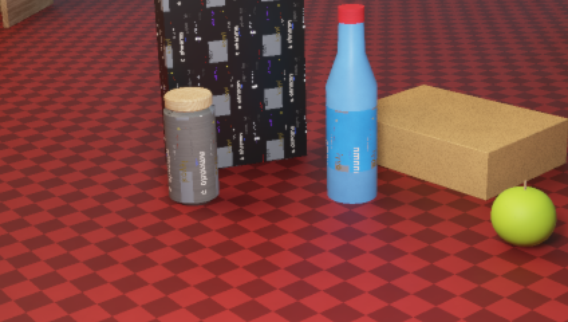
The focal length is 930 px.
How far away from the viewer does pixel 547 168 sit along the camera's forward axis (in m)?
1.195

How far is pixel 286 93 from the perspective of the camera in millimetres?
1230

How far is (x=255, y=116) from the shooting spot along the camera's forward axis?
1.226 m

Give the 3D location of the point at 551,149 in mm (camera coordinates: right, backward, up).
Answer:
(333, -1190, 15)

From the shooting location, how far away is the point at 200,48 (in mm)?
1170

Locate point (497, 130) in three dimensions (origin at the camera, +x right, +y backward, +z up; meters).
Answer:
(0.262, -1.166, 0.038)

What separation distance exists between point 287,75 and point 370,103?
17.5 centimetres

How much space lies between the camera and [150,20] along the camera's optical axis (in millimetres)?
2117

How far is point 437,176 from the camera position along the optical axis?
3.815 ft

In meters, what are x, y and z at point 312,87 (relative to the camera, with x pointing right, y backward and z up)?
(0.048, -1.573, 0.123)

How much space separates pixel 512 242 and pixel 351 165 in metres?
0.208

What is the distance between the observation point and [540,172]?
1186mm

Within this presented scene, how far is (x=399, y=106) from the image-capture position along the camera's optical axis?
1267 millimetres

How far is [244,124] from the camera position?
4.017 feet
